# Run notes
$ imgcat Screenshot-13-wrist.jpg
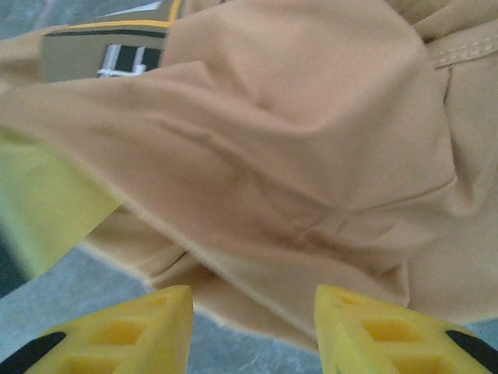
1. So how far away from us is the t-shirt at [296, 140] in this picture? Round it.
Approximately 0.11 metres.
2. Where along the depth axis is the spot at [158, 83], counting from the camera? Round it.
The camera is 0.11 metres from the spot at [158, 83].
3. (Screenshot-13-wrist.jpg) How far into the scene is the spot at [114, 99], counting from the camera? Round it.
It's roughly 0.10 metres from the lens.
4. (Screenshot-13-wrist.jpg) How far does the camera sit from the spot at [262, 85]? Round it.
0.12 metres, roughly.
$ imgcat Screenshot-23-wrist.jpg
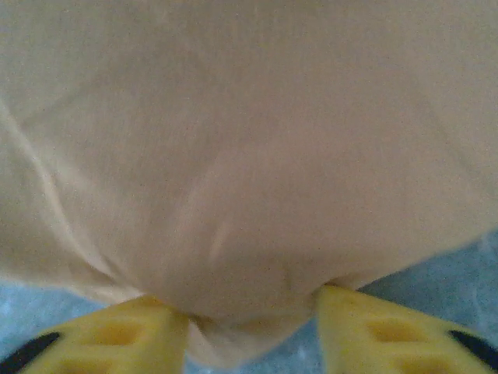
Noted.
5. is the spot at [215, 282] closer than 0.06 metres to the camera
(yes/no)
no
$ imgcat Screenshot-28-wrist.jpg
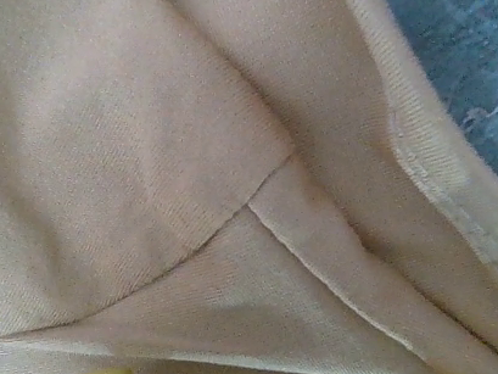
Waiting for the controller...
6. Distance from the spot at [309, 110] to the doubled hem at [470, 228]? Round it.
Estimated: 0.03 metres.
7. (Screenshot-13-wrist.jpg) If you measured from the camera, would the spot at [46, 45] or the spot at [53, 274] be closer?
The spot at [46, 45] is closer to the camera.
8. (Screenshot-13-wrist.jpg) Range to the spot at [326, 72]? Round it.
Depth: 0.11 metres.
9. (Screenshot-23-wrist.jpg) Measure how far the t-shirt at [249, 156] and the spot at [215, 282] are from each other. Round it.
Roughly 0.03 metres in a straight line.
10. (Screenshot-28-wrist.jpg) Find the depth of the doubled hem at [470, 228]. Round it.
Somewhere near 0.07 metres.
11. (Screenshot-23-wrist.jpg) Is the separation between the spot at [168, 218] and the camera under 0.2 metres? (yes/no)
yes
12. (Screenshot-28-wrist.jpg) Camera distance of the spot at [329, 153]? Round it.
The spot at [329, 153] sits about 0.08 metres away.
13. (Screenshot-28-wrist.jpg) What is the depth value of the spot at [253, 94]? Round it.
Maybe 0.08 metres.
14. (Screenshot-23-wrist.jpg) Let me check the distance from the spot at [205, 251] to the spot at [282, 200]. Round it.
Somewhere around 0.02 metres.
